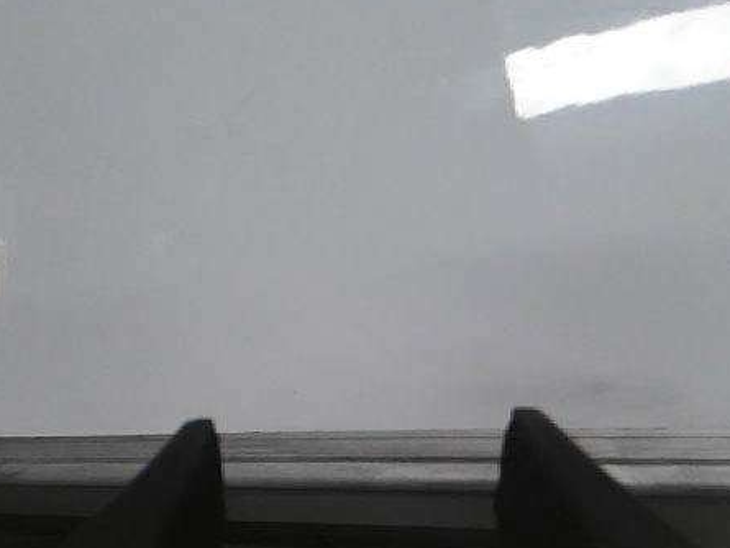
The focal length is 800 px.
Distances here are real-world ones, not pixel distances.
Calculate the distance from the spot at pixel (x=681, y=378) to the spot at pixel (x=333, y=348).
About 12.2 cm

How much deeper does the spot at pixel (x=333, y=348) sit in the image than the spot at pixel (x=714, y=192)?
About 4.2 cm

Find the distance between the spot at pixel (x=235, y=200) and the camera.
About 33.6 cm

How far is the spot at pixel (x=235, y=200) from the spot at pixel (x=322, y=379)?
About 8.6 cm

